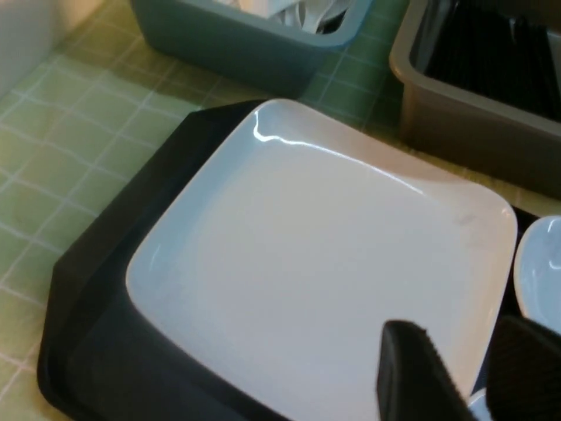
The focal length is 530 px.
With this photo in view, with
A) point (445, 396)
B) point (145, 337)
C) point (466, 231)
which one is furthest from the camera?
point (466, 231)

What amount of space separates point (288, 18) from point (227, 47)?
0.075 meters

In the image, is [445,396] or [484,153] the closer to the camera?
[445,396]

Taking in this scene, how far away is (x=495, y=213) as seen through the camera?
43.5 centimetres

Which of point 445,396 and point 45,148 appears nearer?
point 445,396

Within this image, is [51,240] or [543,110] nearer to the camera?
[51,240]

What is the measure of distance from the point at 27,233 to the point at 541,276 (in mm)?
394

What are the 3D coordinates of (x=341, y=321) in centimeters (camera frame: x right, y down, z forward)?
(4.4, 8.0, 38.0)

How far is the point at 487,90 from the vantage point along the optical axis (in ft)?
1.723

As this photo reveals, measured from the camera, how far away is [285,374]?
354 millimetres

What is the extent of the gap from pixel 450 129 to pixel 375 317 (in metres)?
0.168

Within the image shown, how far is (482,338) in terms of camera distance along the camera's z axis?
1.257 feet

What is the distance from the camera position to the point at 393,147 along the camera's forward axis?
0.485m

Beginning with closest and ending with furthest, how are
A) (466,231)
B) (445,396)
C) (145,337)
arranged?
(445,396), (145,337), (466,231)

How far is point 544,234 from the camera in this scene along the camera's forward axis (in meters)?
0.417

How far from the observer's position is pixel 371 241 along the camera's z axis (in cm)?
42.2

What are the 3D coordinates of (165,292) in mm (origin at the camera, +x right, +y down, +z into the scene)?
(-83, 59, 378)

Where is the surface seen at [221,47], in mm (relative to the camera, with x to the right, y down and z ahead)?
(-52, -143, 469)

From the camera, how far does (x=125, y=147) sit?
0.455m

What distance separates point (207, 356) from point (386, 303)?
136 millimetres

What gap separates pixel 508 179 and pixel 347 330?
211 millimetres

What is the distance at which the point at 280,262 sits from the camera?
40.4 cm
